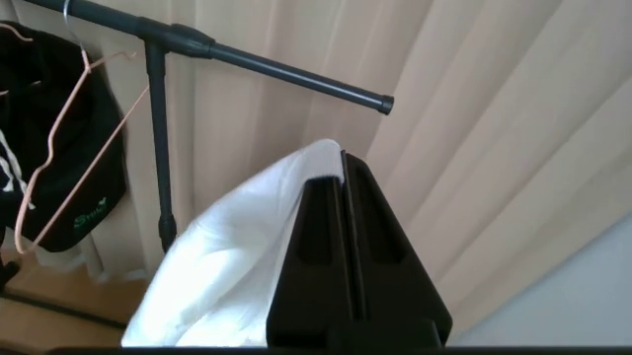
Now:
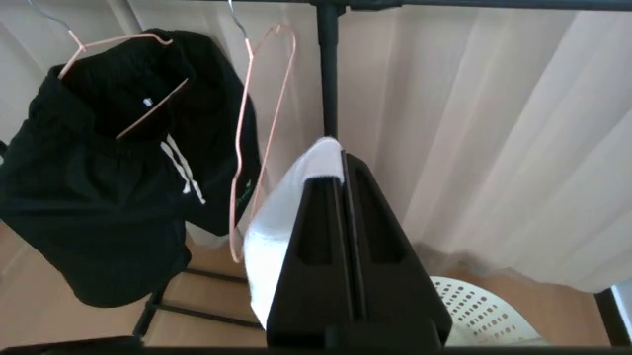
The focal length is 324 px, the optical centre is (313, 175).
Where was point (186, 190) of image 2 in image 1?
[7, 189]
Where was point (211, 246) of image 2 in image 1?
[59, 268]
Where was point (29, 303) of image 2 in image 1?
out of view
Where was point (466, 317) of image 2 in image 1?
out of view
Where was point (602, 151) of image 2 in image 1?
[416, 223]
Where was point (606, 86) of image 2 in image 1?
[411, 169]
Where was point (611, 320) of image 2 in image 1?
out of view
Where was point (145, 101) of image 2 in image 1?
out of view
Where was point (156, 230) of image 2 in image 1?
out of view
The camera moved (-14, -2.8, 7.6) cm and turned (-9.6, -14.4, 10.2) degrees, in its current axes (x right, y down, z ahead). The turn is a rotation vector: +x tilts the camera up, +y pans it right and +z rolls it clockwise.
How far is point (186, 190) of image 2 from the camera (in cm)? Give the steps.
Same point in image 1: (7, 189)
Lens distortion: small
With the camera's turn undone = (7, 189) rotated by (9.6, 14.4, -10.2) degrees = (136, 175)
Disparity in x = 136 - 186 = -50 px
Pixels from centre = 136 - 313 = -177 px
Depth = (focal length * move right - pixels from centre * move ahead) / disparity = (324 * (-14) - (-177) * 7.6) / (-50) = (-4536 - (-1345.2)) / (-50) = -3190.8 / (-50) = 63.8 cm
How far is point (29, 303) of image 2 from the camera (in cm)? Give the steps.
Same point in image 1: out of view, so can't triangulate
Depth by eye ~ 134.3 cm
